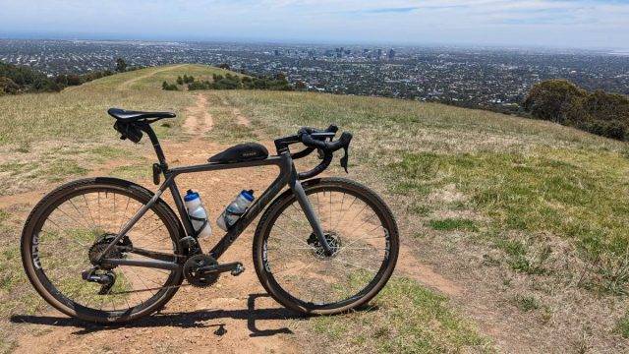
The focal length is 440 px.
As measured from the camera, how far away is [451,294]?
235 inches

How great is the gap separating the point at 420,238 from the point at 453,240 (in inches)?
22.9

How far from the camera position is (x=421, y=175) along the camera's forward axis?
38.6 ft

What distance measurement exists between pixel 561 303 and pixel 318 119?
21.4m

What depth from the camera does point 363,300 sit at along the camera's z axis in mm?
5320

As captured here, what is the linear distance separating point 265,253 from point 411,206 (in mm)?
5169

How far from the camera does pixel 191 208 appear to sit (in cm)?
473

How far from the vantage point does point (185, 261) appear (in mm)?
4844

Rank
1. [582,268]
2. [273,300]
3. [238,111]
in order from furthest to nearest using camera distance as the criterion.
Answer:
[238,111] > [582,268] > [273,300]

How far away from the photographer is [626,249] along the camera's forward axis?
7.24 metres

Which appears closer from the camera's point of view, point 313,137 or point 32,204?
point 313,137

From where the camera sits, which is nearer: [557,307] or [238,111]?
[557,307]

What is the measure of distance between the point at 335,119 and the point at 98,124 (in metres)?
13.0

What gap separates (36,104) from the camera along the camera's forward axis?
28594 millimetres

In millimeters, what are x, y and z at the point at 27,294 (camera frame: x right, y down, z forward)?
(-3558, 1454, 5406)

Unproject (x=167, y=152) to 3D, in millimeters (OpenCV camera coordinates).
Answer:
(-5009, -821, 14891)

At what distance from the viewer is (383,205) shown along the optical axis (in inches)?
197

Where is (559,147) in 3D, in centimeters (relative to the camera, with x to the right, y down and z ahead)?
(1168, -143, 2080)

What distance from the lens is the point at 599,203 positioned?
1015 cm

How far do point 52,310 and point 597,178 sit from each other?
555 inches

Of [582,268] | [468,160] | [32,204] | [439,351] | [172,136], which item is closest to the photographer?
[439,351]

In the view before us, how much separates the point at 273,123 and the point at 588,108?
70.5m

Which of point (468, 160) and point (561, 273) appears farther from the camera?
point (468, 160)
